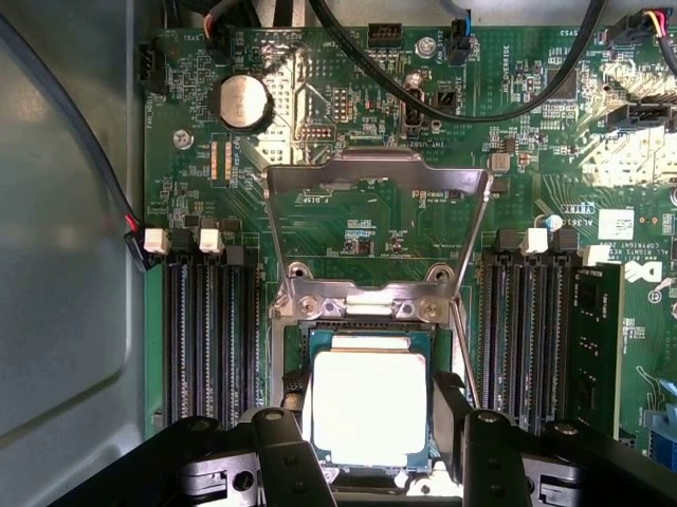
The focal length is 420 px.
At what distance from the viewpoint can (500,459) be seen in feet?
0.26

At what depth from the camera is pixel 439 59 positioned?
0.16 metres

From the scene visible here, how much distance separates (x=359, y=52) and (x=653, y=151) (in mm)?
119

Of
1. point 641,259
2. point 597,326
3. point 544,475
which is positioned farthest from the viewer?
point 641,259

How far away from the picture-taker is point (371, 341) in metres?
0.16

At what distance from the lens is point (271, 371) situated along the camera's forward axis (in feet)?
0.54

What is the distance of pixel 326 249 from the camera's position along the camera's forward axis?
165 millimetres

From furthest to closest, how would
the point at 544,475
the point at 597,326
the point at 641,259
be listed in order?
the point at 641,259 → the point at 597,326 → the point at 544,475

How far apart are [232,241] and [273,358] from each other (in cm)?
4.9

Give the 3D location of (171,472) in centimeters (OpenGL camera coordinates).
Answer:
(-3.2, -4.2, -8.0)

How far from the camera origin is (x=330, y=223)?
16.4 cm

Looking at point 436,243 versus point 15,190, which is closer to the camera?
point 15,190

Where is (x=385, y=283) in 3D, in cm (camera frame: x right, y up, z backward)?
(1.9, -1.0, -16.3)

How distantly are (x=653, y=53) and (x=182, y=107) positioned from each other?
0.18m

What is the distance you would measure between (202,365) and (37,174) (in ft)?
0.29

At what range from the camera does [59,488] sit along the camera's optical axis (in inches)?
4.98

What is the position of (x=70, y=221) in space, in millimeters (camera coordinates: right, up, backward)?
(-83, 11, -128)

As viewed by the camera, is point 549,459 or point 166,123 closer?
point 549,459

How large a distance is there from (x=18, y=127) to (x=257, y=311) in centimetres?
9.5

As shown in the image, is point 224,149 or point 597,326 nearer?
point 597,326

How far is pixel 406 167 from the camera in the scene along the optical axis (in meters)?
0.11

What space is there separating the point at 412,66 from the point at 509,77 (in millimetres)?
38

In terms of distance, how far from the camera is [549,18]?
17.0 cm
